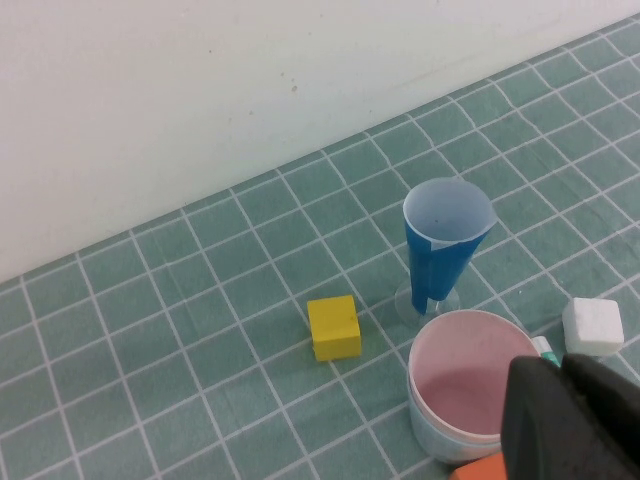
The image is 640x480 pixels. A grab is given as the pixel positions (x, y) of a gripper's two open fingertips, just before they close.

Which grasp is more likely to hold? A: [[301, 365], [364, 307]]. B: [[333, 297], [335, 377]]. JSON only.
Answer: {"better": "B", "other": "blocked"}

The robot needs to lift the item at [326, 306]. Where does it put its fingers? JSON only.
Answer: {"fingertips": [[322, 382], [335, 293]]}

